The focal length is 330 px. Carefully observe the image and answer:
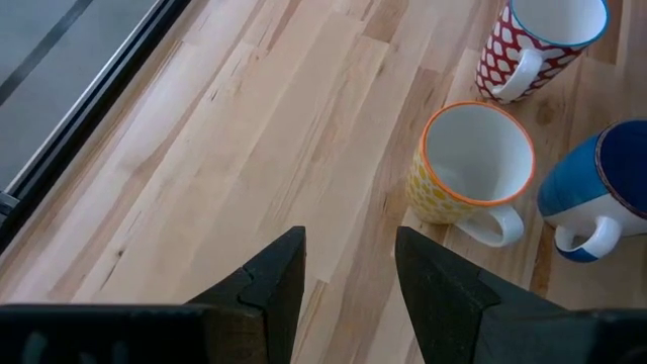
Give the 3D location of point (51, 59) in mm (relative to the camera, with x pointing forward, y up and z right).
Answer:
(1476, 574, -1251)

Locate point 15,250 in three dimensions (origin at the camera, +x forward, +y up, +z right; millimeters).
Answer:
(330, -67, -316)

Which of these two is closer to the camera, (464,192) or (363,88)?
(464,192)

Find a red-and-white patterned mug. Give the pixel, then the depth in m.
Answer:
[534, 42], 0.280 m

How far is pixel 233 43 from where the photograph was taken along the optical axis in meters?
0.41

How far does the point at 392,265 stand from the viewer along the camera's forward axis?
320 millimetres

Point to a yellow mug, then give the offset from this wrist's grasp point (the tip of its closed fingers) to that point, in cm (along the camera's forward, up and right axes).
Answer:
[472,161], offset (19.9, 4.1, 12.9)

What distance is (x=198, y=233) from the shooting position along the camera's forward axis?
0.33m

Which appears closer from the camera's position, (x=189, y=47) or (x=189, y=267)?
(x=189, y=267)

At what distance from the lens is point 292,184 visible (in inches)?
13.78

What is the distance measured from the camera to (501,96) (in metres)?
0.34

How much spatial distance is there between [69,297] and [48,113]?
147.6 centimetres

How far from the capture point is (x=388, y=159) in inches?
14.07

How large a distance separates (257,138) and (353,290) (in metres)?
0.19

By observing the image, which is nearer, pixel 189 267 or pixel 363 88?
pixel 189 267

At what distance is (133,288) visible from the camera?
317mm

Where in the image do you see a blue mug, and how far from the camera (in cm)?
[596,187], 24.8 cm

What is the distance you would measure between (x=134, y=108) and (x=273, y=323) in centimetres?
40.7

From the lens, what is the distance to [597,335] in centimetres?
3.8

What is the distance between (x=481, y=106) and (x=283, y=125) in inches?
8.17
